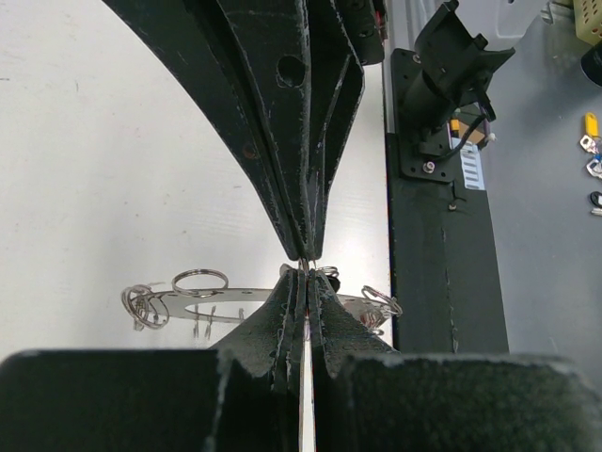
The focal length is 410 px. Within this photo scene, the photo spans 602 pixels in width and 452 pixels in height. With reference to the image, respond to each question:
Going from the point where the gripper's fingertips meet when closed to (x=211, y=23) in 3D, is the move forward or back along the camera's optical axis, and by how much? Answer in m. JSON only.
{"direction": "back", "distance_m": 0.041}

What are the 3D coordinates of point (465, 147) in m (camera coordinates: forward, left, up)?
(0.517, -0.210, 0.100)

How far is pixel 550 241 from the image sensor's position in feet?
1.626

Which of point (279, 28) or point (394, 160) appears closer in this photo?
point (279, 28)

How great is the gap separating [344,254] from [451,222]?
13.9 cm

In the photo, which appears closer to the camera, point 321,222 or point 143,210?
point 321,222

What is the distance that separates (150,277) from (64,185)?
0.123 meters

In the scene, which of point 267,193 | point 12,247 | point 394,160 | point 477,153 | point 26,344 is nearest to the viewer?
point 267,193

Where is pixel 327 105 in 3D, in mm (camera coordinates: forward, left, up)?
(151, -10, 44)

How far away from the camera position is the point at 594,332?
462mm

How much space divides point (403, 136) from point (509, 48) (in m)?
0.144

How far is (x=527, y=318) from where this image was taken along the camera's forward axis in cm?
44.8

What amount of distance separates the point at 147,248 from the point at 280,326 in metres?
0.327

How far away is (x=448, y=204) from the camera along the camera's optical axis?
0.478 metres

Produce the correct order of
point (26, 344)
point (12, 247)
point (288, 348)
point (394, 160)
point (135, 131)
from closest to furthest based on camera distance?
point (288, 348) → point (26, 344) → point (12, 247) → point (135, 131) → point (394, 160)

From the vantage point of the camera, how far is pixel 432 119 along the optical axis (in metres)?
0.488

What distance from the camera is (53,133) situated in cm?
40.8

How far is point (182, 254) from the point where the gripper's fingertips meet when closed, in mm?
268

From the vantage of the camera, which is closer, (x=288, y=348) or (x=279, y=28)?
(x=288, y=348)

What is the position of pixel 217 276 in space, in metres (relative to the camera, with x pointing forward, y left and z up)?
(0.391, 0.079, -0.048)

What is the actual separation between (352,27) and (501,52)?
1.062 ft

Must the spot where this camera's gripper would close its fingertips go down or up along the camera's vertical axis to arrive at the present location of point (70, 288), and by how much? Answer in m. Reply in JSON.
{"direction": "down", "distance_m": 0.035}

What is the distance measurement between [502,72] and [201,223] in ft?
1.596

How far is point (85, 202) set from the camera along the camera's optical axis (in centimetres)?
39.0

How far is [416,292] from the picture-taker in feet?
1.408

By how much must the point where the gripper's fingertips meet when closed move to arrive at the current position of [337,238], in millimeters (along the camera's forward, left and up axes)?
(285, -36, 6)

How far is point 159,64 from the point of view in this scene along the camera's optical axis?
46.3 centimetres
